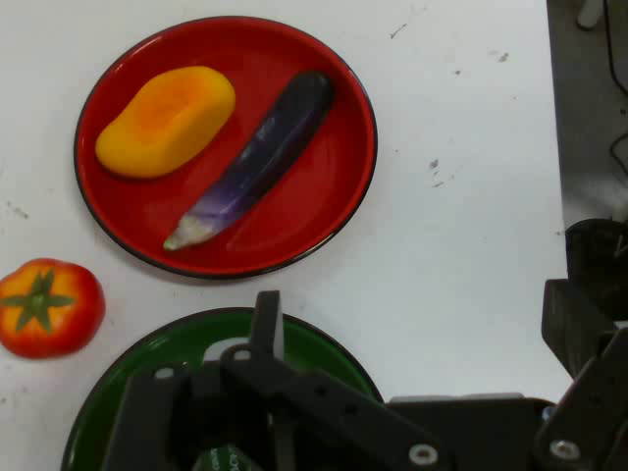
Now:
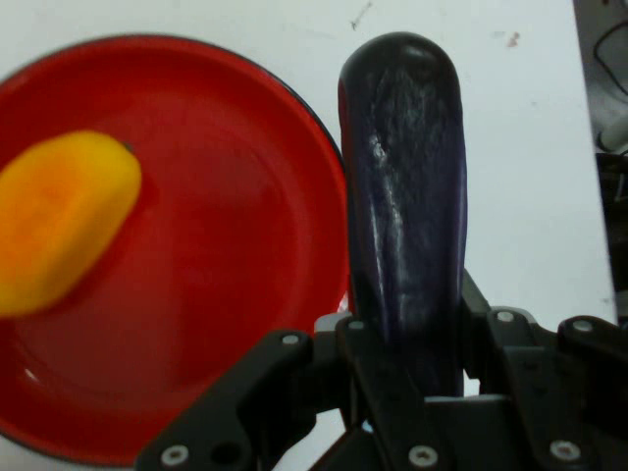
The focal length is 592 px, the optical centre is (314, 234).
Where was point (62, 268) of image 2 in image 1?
[177, 145]
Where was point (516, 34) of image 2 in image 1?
[506, 54]
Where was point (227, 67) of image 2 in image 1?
[302, 40]
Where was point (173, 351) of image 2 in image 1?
[238, 219]
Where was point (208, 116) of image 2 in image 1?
[284, 77]
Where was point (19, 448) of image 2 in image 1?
[123, 265]
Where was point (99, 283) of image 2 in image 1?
[196, 170]
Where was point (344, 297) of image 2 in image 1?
[361, 186]
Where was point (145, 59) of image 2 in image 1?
[250, 32]
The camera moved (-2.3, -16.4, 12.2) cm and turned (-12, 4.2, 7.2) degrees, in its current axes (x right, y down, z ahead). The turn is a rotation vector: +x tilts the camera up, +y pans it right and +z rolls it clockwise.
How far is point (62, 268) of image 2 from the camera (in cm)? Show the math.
In image 1: (177, 145)
Lens distortion: small
Without the rotation = (177, 145) rotated by (12, -4.2, -7.2) degrees = (103, 32)
Shift in y = 32 - 268 = -236 px
Pixels from centre = 32 - 234 = -202 px
Depth = (focal length * move down - pixels from centre * move ahead) / shift = (592 * (-16.4) - (-202) * 12.2) / (-236) = (-9708.8 - (-2464.4)) / (-236) = -7244.4 / (-236) = 30.7 cm
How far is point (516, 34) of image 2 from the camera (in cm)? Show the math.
In image 1: (506, 54)
Lens distortion: small
Without the rotation = (506, 54) rotated by (12, -4.2, -7.2) degrees = (441, -110)
Shift in y = -110 - 34 = -144 px
Pixels from centre = -110 - 234 = -344 px
Depth = (focal length * move down - pixels from centre * move ahead) / shift = (592 * (-16.4) - (-344) * 12.2) / (-144) = (-9708.8 - (-4196.8)) / (-144) = -5512 / (-144) = 38.3 cm
